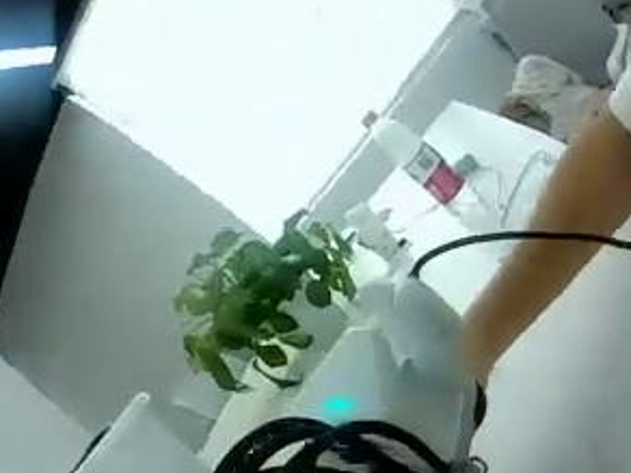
- the spot at (318, 173) distance from lens: 8.5 ft.
- larger camera distance the leafy potted plant at (262, 292) or the spot at (266, 102): The spot at (266, 102).
- the spot at (307, 145) depth (from camera): 8.3 ft.
- estimated 3D distance, the spot at (428, 113) to the leafy potted plant at (262, 292): 5.8 ft.
- depth to the spot at (122, 16): 7.9 ft.
- nearer the camera, the spot at (428, 113) or the spot at (132, 156): The spot at (428, 113).
- sensor-to-spot at (117, 46) distance: 8.2 ft.
